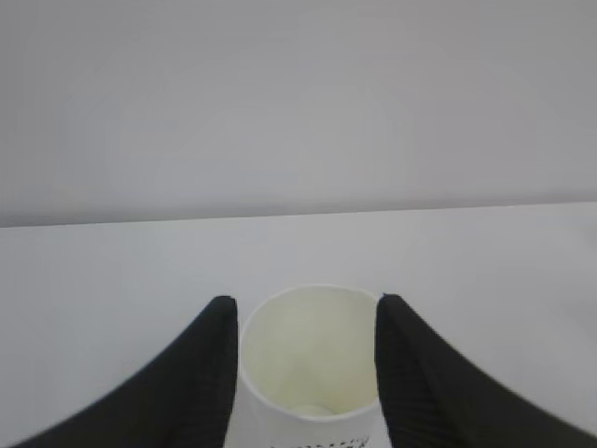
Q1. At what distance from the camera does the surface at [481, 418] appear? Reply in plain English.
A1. The surface at [481, 418] appears at a camera distance of 6.7 centimeters.

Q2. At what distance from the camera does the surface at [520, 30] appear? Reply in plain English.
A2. The surface at [520, 30] appears at a camera distance of 47.7 centimeters.

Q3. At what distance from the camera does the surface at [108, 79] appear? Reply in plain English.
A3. The surface at [108, 79] appears at a camera distance of 46.0 centimeters.

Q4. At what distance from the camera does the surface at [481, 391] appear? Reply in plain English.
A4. The surface at [481, 391] appears at a camera distance of 7.3 centimeters.

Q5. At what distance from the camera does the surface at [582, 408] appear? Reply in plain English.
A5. The surface at [582, 408] appears at a camera distance of 35.3 centimeters.

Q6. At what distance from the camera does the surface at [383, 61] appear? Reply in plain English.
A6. The surface at [383, 61] appears at a camera distance of 47.4 centimeters.

